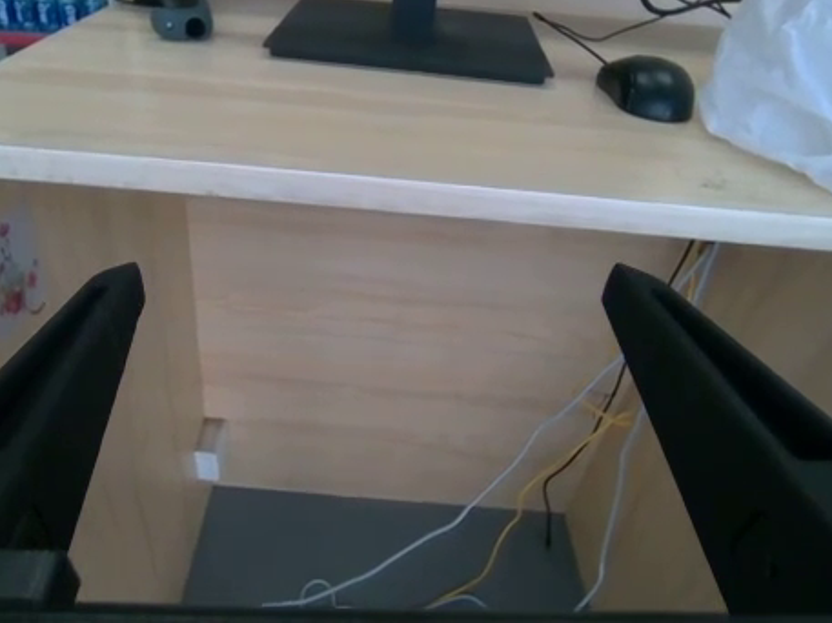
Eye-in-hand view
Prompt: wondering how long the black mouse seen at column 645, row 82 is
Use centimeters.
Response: 7.0 cm

